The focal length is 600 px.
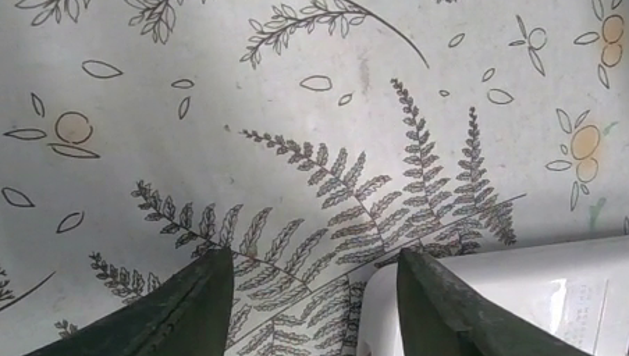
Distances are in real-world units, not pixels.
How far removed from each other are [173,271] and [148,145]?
32 mm

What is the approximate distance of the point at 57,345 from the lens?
3.37 inches

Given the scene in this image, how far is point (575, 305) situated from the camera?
7.28 inches

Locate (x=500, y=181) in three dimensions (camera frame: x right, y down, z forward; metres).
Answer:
(0.058, 0.001, 0.185)

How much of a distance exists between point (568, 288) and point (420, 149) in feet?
0.212

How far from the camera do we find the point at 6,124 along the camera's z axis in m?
0.125

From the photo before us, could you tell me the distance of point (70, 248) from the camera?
13.6cm

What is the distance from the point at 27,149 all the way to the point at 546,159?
0.489 ft

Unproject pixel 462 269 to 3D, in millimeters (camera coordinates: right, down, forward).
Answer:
(42, 26, 168)

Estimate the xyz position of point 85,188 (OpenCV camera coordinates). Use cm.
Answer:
(-5.1, 0.2, 13.5)

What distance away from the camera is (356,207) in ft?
0.543

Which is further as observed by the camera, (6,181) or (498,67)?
(498,67)

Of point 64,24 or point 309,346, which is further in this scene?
point 309,346

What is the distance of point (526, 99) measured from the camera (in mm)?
181

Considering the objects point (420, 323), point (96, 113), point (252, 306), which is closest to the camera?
point (420, 323)

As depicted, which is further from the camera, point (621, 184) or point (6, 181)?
point (621, 184)

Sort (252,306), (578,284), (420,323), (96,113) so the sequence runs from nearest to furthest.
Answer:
(420,323) < (96,113) < (252,306) < (578,284)

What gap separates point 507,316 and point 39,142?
0.101 metres

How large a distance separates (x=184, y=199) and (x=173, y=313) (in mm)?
51

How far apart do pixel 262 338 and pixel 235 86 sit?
6.8 cm

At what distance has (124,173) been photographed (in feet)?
0.451

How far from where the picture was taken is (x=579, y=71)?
18.7 cm

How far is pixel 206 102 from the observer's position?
14.2 centimetres
